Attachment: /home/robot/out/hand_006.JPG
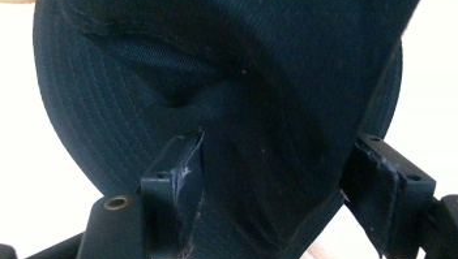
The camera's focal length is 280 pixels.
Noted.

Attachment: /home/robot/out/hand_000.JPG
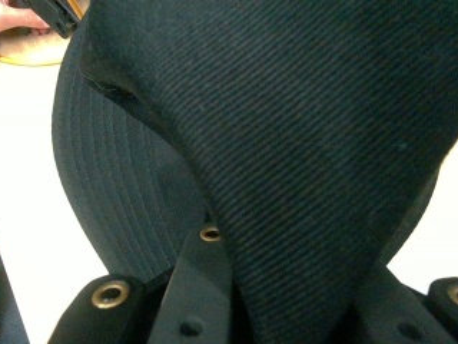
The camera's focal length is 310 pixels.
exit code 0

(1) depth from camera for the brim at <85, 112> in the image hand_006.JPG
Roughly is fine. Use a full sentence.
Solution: The camera is separated from the brim at <85, 112> in the image hand_006.JPG by 177 mm.
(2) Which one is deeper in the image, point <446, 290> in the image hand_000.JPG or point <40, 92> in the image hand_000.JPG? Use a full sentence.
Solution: When point <40, 92> in the image hand_000.JPG and point <446, 290> in the image hand_000.JPG are compared by camera distance, the farther is point <40, 92> in the image hand_000.JPG.
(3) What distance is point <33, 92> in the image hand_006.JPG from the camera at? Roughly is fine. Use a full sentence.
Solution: The camera is separated from point <33, 92> in the image hand_006.JPG by 196 mm.
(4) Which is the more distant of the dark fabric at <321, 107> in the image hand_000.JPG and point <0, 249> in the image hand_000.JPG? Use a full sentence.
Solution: From the camera's viewpoint, the farther of the dark fabric at <321, 107> in the image hand_000.JPG and point <0, 249> in the image hand_000.JPG is point <0, 249> in the image hand_000.JPG.
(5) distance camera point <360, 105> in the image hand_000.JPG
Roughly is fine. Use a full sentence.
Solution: The distance between the camera and point <360, 105> in the image hand_000.JPG comes out to 53 mm.
